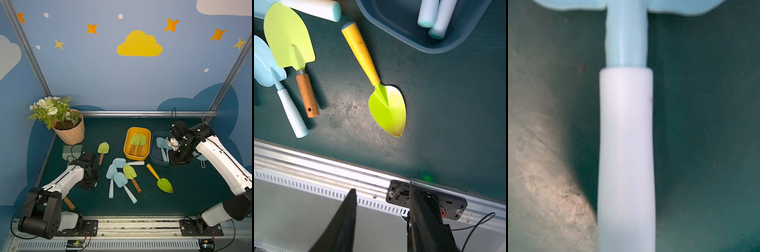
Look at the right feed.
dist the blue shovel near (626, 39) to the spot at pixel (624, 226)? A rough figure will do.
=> 6 cm
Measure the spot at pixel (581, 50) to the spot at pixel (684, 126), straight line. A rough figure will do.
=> 5 cm
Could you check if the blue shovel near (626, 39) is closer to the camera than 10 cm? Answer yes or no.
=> Yes
